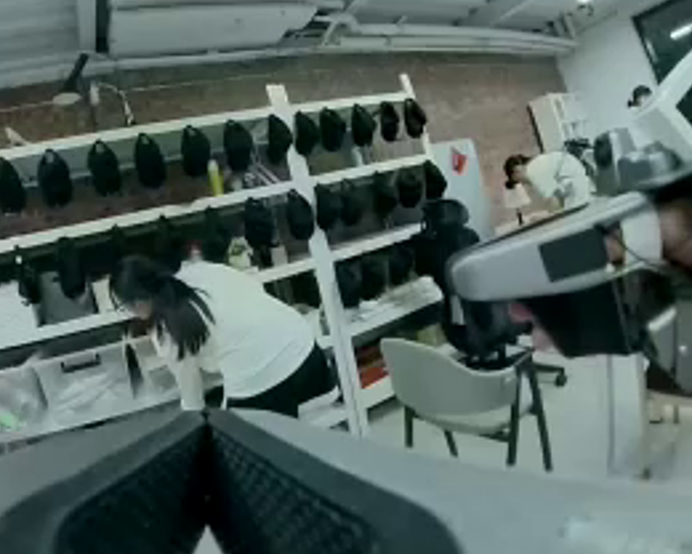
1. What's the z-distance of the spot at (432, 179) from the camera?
2.42 metres
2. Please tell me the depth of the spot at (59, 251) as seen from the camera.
1.36 metres
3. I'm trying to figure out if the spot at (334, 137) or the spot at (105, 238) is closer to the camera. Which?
the spot at (105, 238)
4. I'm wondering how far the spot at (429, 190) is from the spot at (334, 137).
0.68 metres
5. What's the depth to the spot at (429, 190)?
2.44 metres
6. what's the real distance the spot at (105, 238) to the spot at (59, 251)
0.25 metres
